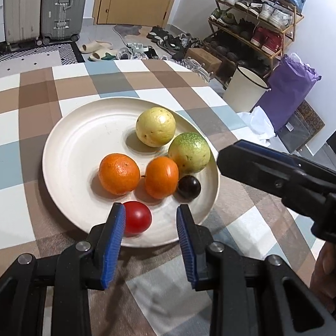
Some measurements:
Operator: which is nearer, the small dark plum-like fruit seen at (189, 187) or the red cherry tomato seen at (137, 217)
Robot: The red cherry tomato.
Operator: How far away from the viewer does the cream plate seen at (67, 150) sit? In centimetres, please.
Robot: 20.7cm.
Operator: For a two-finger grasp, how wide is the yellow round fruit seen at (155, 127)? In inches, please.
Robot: 1.9in.
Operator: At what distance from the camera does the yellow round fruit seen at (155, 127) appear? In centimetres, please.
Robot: 21.6cm.
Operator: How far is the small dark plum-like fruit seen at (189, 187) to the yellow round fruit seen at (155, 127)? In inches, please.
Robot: 2.9in.
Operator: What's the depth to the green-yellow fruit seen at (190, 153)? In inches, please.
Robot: 8.1in.
